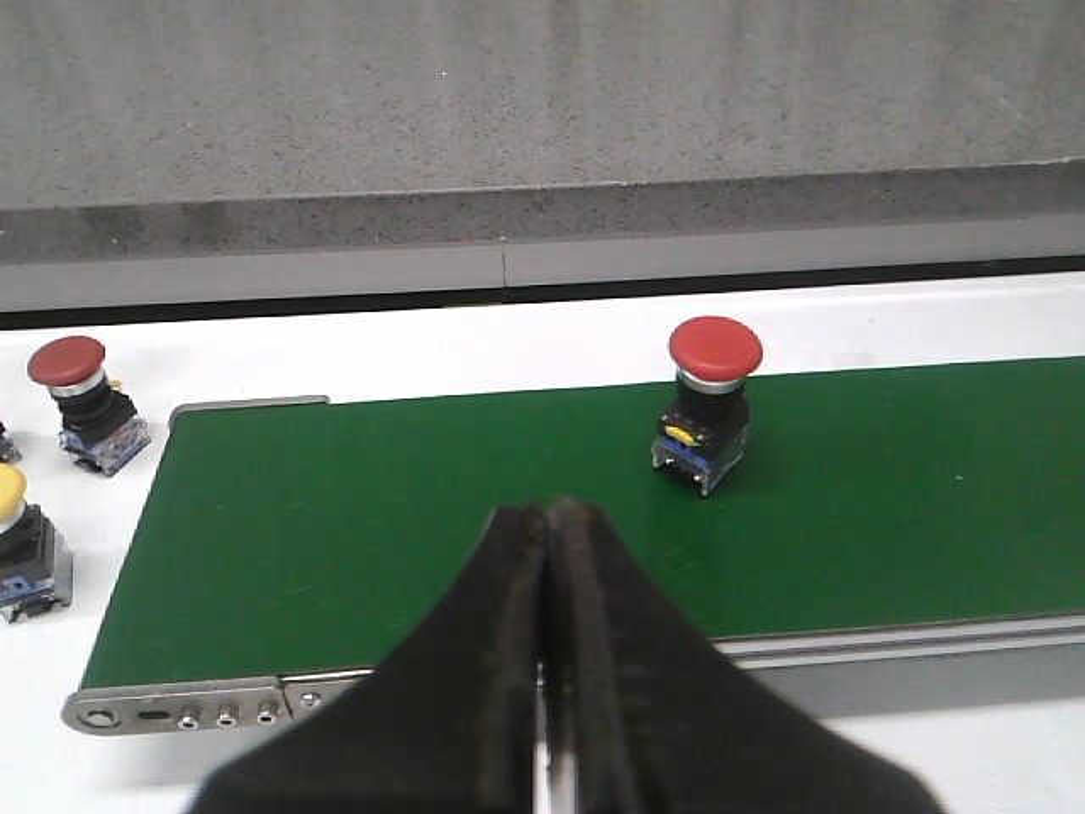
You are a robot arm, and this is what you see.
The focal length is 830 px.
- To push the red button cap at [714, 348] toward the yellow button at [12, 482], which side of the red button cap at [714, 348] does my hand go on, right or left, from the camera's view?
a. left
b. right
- b. right
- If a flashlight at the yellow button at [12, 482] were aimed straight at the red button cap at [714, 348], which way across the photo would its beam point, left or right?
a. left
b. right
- b. right
